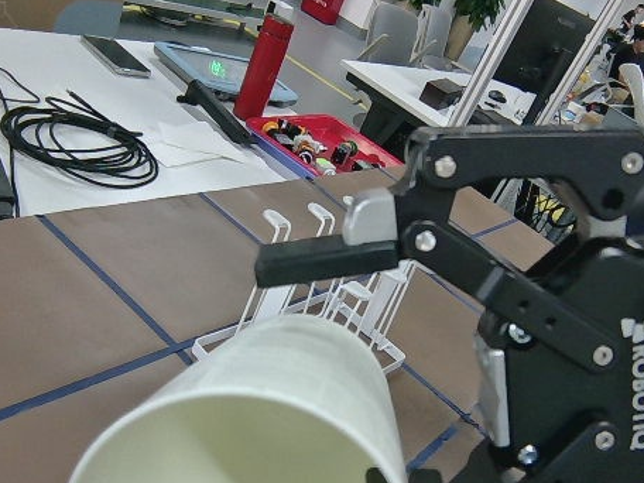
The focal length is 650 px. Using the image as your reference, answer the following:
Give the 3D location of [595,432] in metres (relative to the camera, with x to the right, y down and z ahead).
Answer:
(0.078, 0.054, 0.179)

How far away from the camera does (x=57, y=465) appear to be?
19.53 inches

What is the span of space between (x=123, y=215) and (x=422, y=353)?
40.5 centimetres

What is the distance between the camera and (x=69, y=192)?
0.946m

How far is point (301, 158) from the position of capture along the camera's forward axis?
53.00 inches

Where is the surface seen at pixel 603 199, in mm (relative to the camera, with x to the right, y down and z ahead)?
(78, -12, 176)

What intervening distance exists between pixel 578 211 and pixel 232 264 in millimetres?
659

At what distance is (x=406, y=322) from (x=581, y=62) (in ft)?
4.016

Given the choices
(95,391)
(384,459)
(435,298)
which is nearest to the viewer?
(384,459)

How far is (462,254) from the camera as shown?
0.547 feet

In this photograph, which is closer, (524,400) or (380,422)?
(380,422)

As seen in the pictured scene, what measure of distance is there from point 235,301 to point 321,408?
0.622 meters

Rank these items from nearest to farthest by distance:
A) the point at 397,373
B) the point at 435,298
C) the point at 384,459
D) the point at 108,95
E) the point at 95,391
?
the point at 384,459 < the point at 95,391 < the point at 397,373 < the point at 435,298 < the point at 108,95

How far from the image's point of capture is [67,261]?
0.700 meters

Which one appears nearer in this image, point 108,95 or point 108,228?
point 108,228

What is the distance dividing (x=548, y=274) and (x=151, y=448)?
12.2 centimetres

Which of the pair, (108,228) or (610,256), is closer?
(610,256)

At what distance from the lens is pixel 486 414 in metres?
0.188

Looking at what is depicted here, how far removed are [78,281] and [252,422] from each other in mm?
521

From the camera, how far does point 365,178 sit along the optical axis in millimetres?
1220

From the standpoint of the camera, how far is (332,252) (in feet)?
0.553

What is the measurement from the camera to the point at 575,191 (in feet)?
0.568

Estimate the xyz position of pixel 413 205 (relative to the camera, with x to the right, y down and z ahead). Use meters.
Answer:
(0.023, -0.009, 0.168)
